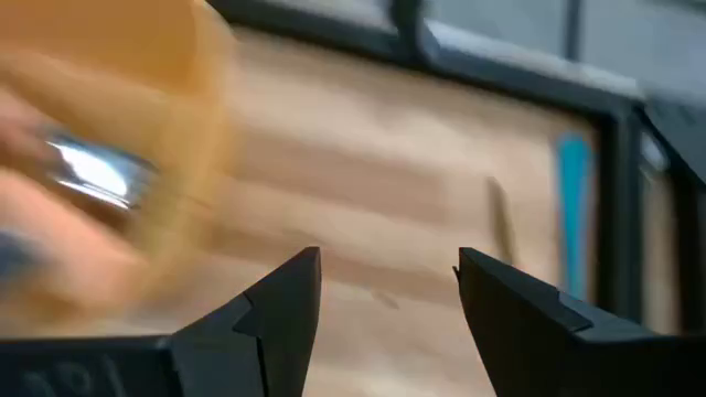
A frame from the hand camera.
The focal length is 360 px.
**Question:** distance from camera to the spot at (75, 115)? Round it.
**Answer:** approx. 0.19 m

**Question:** For the spot at (81, 266) and the spot at (414, 290), whose distance to the camera is larger?
**Answer:** the spot at (414, 290)

**Question:** Could you estimate how far the spot at (449, 111) is from the camera? Round it.
**Answer:** approx. 0.23 m

**Question:** How far back from the lens is the spot at (603, 19)? Round it.
**Answer:** approx. 0.27 m

